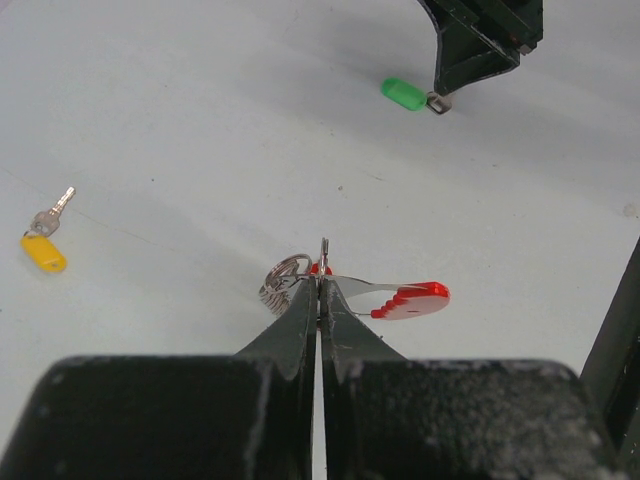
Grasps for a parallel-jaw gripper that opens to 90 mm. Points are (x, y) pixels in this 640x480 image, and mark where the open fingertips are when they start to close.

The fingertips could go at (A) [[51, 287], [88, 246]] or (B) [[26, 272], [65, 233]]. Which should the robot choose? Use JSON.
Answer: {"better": "B", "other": "misses"}

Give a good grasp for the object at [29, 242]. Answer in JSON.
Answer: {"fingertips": [[30, 268], [62, 237]]}

